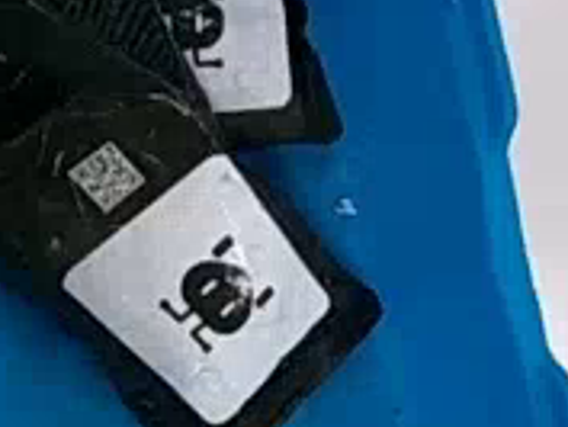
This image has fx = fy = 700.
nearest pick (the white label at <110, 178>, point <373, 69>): The white label at <110, 178>.
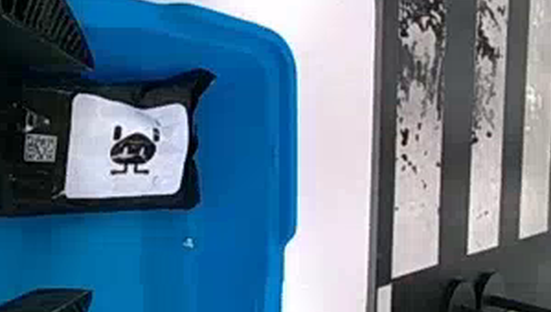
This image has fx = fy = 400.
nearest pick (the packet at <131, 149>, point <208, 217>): The packet at <131, 149>.
